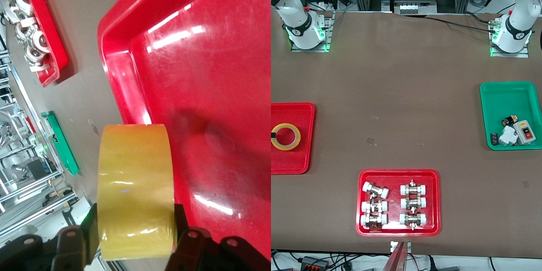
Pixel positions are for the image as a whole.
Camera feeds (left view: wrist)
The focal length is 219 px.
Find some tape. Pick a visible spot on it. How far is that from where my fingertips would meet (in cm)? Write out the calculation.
Where the fingertips would meet: pixel (139, 215), depth ≈ 16.4 cm
Tape: pixel (135, 181), depth ≈ 14.1 cm
Forward = object depth - fingertip depth = 14.1 - 16.4 = -2.3 cm
Right of the fingertips ≈ -0.1 cm
Down from the fingertips ≈ -3.1 cm
Distance = √(forward² + right² + down²) = √((-2.3)² + (-0.1)² + (-3.1)²) = 3.9 cm
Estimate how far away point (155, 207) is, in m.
0.138
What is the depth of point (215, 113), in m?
0.186
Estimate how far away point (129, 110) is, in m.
0.265
